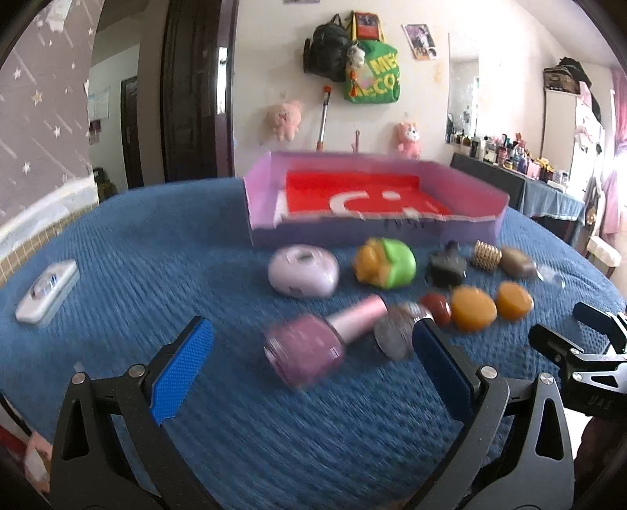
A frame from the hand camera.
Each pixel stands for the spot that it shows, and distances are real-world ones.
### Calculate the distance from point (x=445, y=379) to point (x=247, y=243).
8.4in

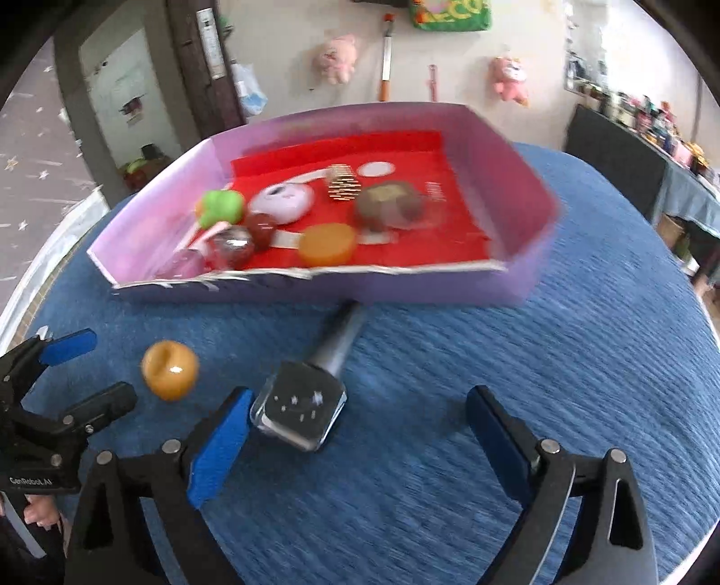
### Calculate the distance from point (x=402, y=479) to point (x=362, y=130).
12.2in

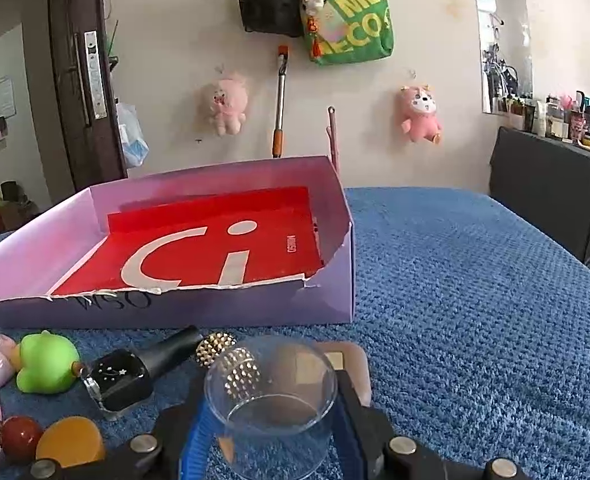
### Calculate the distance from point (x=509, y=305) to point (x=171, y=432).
9.5in

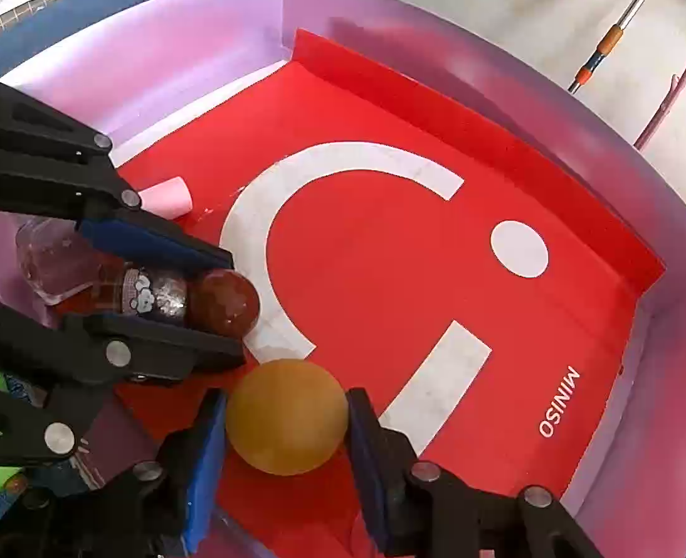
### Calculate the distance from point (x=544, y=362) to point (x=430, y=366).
2.2in

